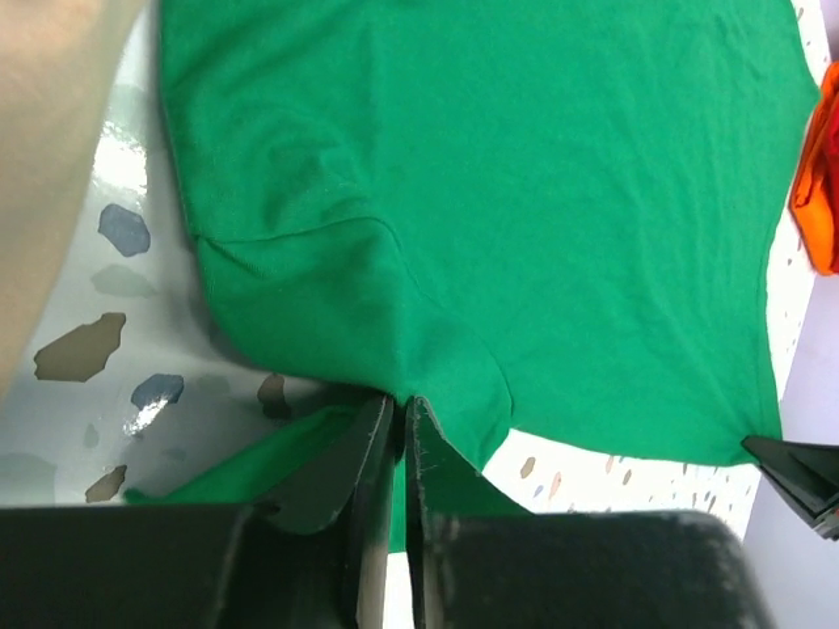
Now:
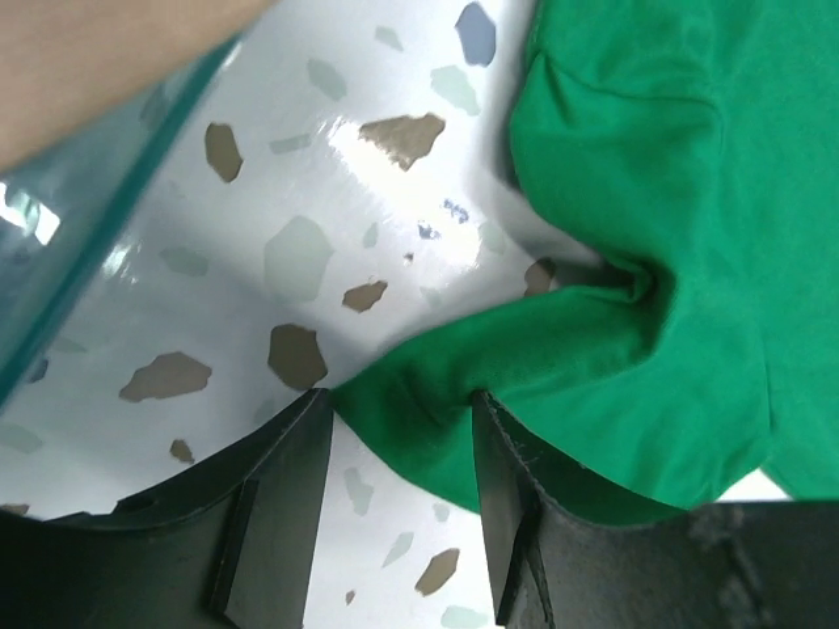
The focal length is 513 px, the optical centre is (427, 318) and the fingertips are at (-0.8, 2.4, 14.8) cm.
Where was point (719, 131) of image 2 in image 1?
[388, 232]
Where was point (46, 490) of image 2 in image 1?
out of view
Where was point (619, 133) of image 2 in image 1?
[312, 265]
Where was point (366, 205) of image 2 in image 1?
[74, 414]
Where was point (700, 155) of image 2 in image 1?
[381, 263]
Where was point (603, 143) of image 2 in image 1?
[300, 280]
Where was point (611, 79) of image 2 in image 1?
[281, 225]
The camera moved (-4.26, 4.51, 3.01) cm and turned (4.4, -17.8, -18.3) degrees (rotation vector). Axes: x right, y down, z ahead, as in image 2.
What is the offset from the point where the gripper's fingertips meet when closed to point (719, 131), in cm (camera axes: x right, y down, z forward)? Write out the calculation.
Match in image 1: (388, 232)
Lens distortion: small
Corrected for the turn = (388, 232) rotated by (-4.4, 17.8, 18.3) degrees = (570, 287)
Disparity in y = 287 − 131 = 156 px
Pixels from centre = 287 − 318 = -31 px
Depth = (focal length × move down − pixels from centre × move ahead) / disparity = (513 × 4.51 − (-31) × 3.01) / 156 = (2313.63 − (-93.31)) / 156 = 2406.94 / 156 = 15.4 cm
Right of the camera ≈ 8.9 cm
Down from the camera ≈ -5.7 cm
Offset = (right, down, depth) − fingertips = (8.9, -5.7, 15.4) − (-0.8, 2.4, 14.8) = (9.7, -8.1, 0.6) cm
Between the fingers? no
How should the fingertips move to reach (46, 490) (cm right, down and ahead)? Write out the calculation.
Match in image 1: out of view, so can't triangulate
Estimated depth ≈ 13.2 cm
Right of the camera ≈ -10.0 cm
Down from the camera ≈ 4.5 cm
Offset = (right, down, depth) − fingertips = (-10.0, 4.5, 13.2) − (-0.8, 2.4, 14.8) = (-9.2, 2.1, -1.6) cm
Between the fingers? no
